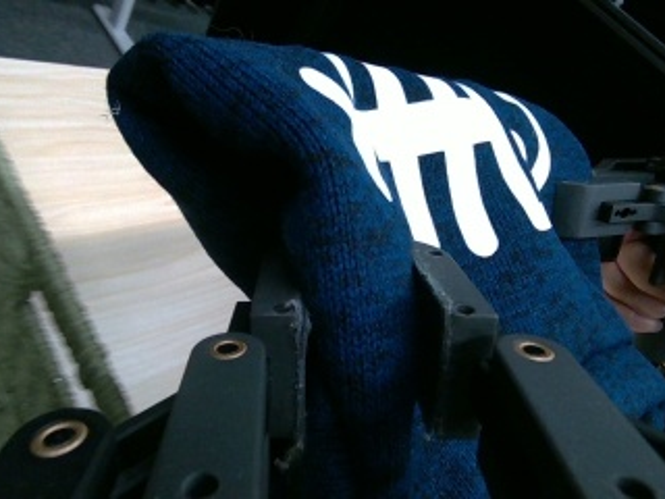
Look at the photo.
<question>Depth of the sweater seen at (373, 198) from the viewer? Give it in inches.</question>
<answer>3.3in</answer>
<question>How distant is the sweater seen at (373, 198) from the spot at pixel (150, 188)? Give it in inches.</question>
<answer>13.5in</answer>
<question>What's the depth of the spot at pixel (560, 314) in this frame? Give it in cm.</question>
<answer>15.9cm</answer>
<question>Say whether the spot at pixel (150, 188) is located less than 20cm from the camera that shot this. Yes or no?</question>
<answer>No</answer>
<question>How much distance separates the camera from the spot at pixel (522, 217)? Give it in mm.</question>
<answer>151mm</answer>
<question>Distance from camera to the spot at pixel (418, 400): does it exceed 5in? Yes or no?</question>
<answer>No</answer>
